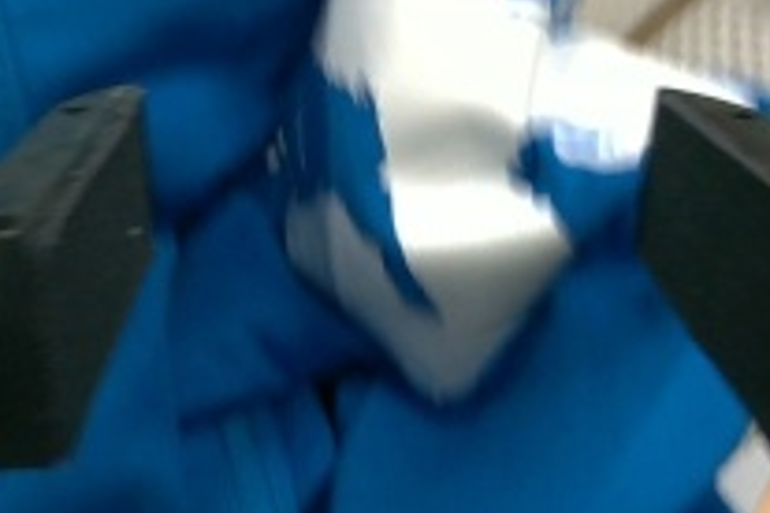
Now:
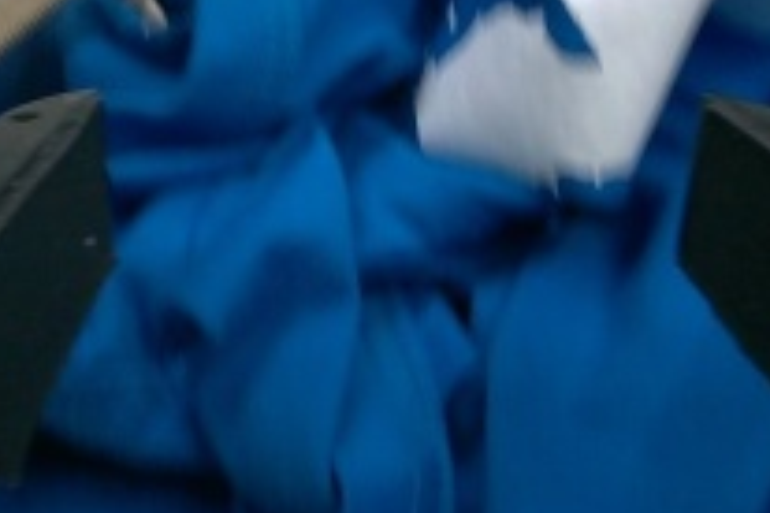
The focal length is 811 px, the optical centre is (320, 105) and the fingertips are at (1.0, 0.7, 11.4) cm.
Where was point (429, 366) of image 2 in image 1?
[289, 478]
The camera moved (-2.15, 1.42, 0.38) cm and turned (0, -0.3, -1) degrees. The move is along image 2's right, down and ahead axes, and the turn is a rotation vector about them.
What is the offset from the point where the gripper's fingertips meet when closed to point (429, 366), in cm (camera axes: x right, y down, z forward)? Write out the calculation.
Same point in image 1: (289, 478)
Lens distortion: small
Without the rotation = (289, 478) rotated by (0, 0.3, 1) degrees = (287, 477)
Shift in x = 287 - 429 = -142 px
Pixels from centre = 287 - 320 = -33 px
Depth = (focal length * move right - pixels from centre * move ahead) / shift = (811 * (-2.15) - (-33) * 0.38) / (-142) = (-1743.65 - (-12.54)) / (-142) = -1731.11 / (-142) = 12.2 cm
Right of the camera = (x - centre x) * depth / focal length = (429 - 320) * 12.2 / 811 = 1.6 cm
Down from the camera = (y - centre y) * depth / focal length = (366 - 105) * 12.2 / 811 = 3.9 cm
Offset = (right, down, depth) - fingertips = (1.6, 3.9, 12.2) - (1.0, 0.7, 11.4) = (0.6, 3.2, 0.8) cm
Is that point where the fingertips would close? no
